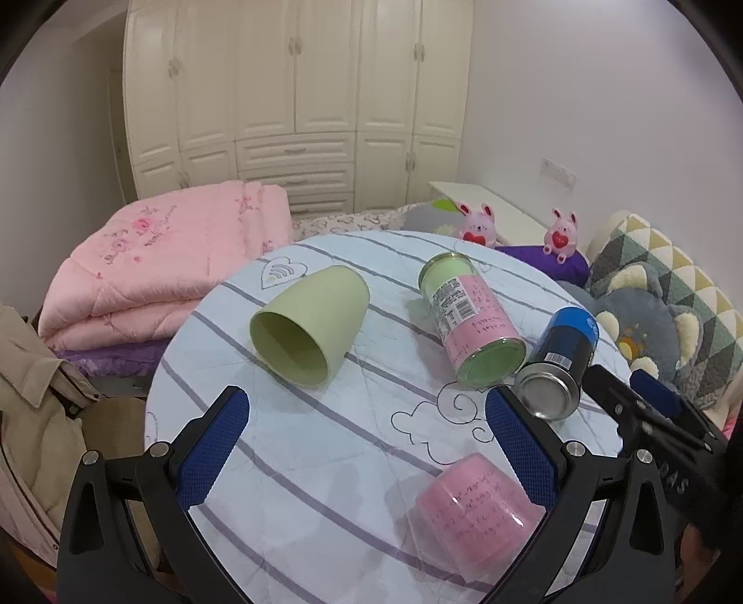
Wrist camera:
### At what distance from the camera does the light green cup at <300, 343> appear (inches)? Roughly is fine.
11 in

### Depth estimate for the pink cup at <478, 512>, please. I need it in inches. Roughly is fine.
5 in

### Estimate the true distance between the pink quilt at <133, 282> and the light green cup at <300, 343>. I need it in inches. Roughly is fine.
26 in

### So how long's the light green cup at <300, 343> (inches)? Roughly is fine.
5 in

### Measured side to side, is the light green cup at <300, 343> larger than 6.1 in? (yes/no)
No

